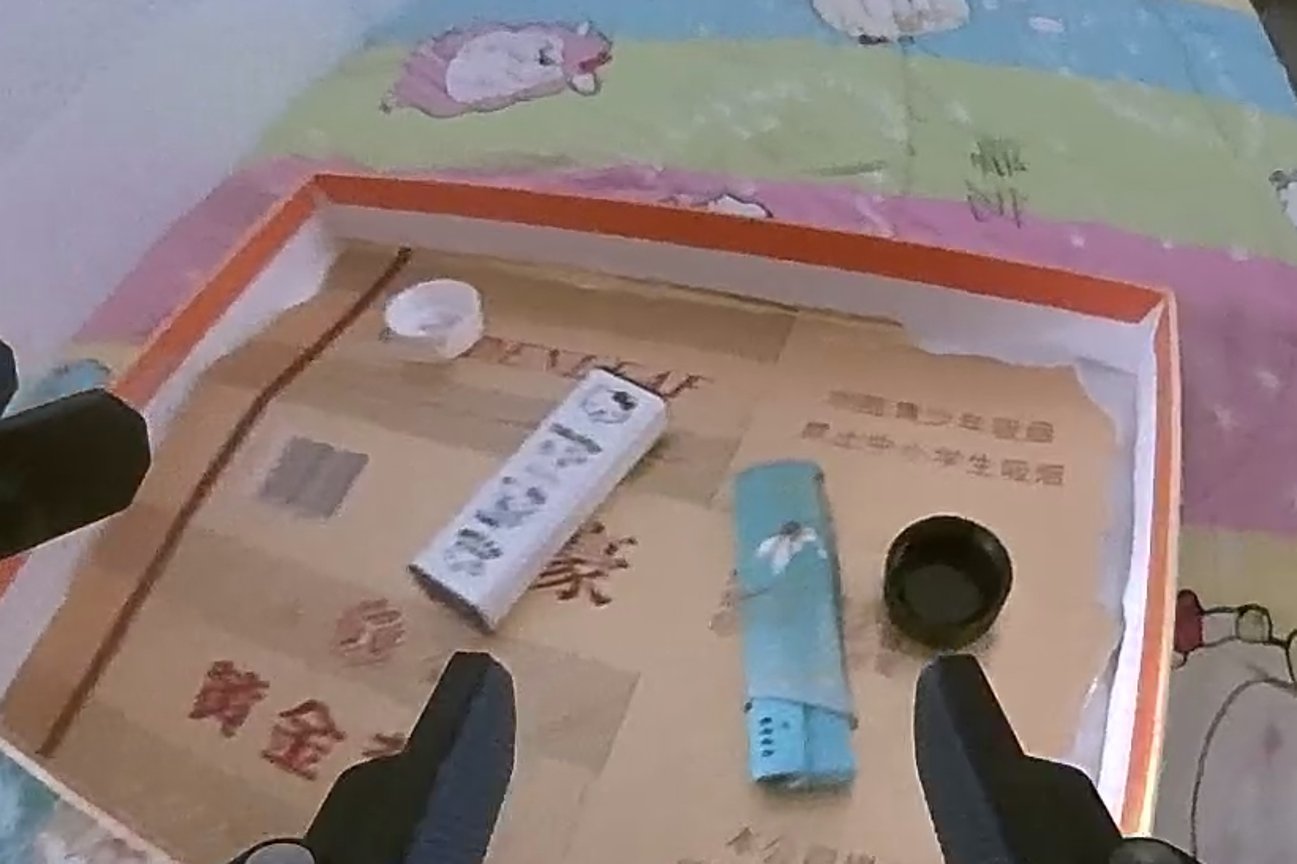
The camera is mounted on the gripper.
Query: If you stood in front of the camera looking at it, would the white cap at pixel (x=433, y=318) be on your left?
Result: No
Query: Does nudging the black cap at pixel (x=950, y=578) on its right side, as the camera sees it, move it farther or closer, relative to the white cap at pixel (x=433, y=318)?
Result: Closer
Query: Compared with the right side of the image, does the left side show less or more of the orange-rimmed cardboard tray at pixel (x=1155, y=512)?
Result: Less
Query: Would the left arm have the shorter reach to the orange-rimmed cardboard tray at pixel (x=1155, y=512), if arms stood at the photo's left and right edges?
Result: No
